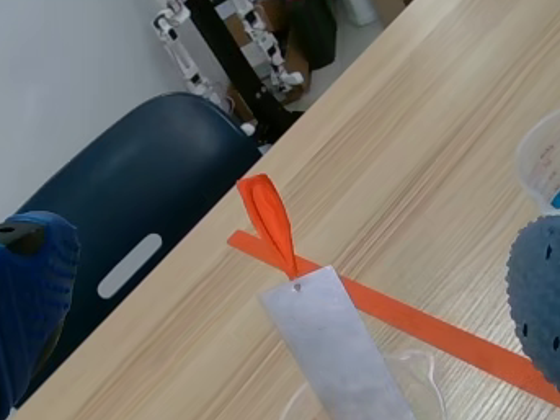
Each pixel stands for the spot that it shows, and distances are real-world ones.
Measure the straight-line distance from the spot at column 541, row 250 to the spot at column 248, row 87. Roughly is fine. Tell me briefly. Answer: roughly 2.16 m
Of the spot at column 533, row 142 and the spot at column 263, row 103, which has the smaller depth? Tell me briefly. Answer: The spot at column 533, row 142, it seems.
Give me the difference in range between the spot at column 195, row 147 and the spot at column 546, row 339, the first being farther. Roughly is fine. Tell me briefly. Answer: 0.70 m more distance.
distance camera the spot at column 559, row 397
Roughly is fine. Tell me briefly. Answer: Somewhere near 0.37 m.
Is the spot at column 248, row 87 further back in the scene than the spot at column 541, row 250? Answer: yes
Could you tell me how far apart the spot at column 195, row 147 and the spot at column 533, row 142 really are? Roughly is fine. Tell me briefly. Answer: ~0.48 m
